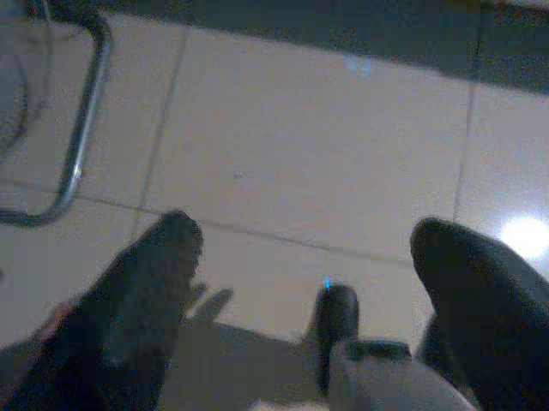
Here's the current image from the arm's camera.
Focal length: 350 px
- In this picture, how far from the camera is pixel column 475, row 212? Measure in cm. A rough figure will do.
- 63 cm
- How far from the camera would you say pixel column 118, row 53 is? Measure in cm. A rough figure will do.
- 66 cm
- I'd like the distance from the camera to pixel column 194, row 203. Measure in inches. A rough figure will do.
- 25 in
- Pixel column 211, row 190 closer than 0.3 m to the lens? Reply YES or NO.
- NO
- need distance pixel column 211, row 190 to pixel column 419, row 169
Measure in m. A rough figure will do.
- 0.39 m
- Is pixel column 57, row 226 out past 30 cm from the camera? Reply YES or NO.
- YES
